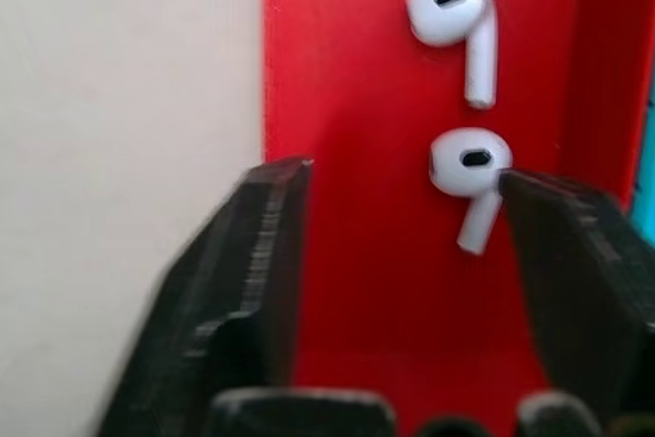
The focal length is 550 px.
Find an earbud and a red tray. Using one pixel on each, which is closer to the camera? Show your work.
Earbud: pixel (450, 4), depth ≈ 11.3 cm
Red tray: pixel (400, 277), depth ≈ 13.4 cm
Compare the depths: 11.3 < 13.4
Closer: earbud
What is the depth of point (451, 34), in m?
0.117
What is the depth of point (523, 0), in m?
0.124
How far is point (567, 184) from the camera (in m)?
0.090
